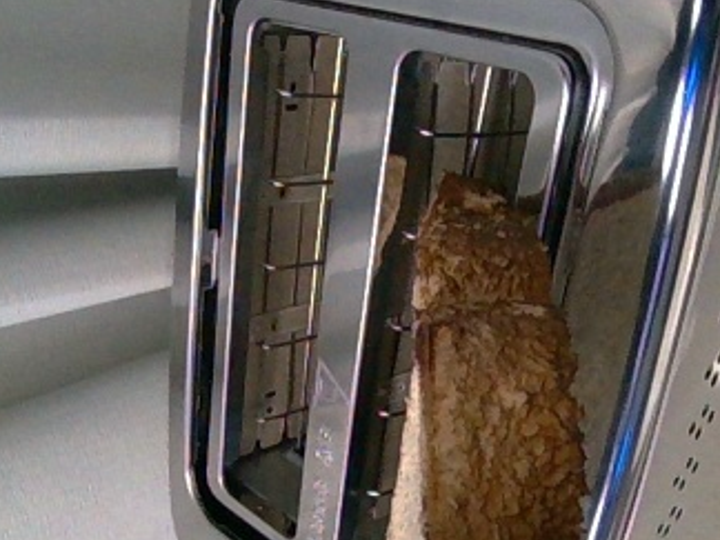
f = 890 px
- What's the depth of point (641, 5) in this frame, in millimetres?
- 155 millimetres
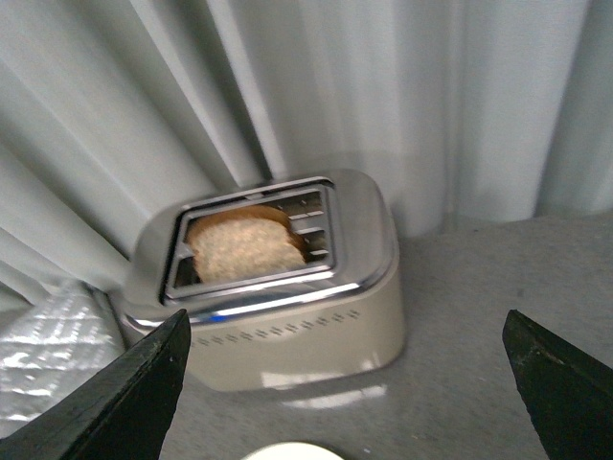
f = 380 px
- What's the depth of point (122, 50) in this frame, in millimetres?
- 364 millimetres
